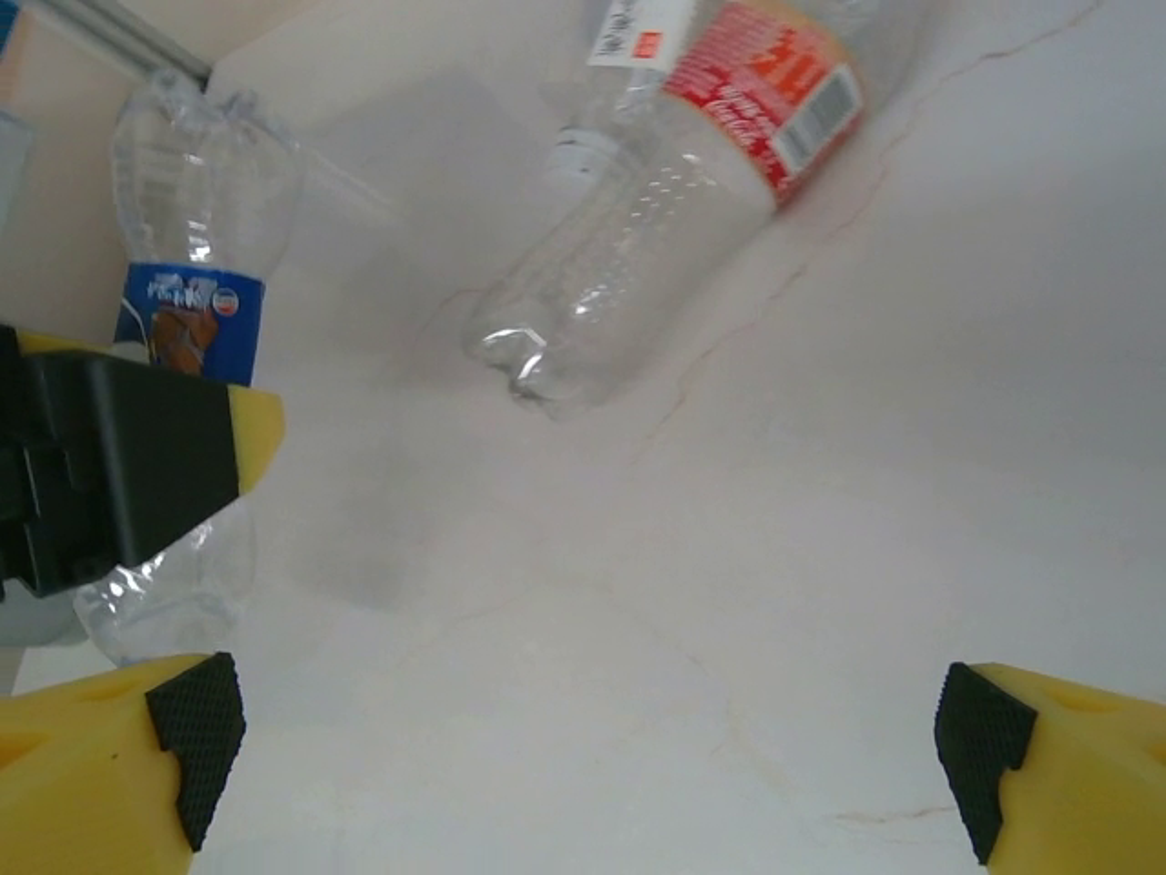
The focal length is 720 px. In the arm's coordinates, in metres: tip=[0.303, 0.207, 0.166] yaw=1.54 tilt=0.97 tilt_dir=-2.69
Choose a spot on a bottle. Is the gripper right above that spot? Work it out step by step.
Bottle: at (784, 77)
Where the gripper would land: (869, 698)
Offset right in the image ≈ 0.010 m, ignoring height (the point only appears left of the landing spot because of the viewpoint)
Offset up in the image ≈ 0.186 m
Image right, in the arm's axes = (cos(yaw), sin(yaw)) = (cos(1.54), sin(1.54)) = (0.031, 1.000)
Image up, in the arm's axes = (-sin(yaw), cos(yaw)) = (-1.000, 0.031)
Move = offset right × image right + offset up × image up = 0.010 × (0.031, 1.000) + 0.186 × (-1.000, 0.031) = (-0.186, 0.016) m
Goal = tip + move = (0.303, 0.207) + (-0.186, 0.016) = (0.117, 0.223) m
Length of the move = √((-0.186)² + 0.016²) = 0.187 m
Lined up (within 0.02 m)? 0.187 ≥ 0.02, so no
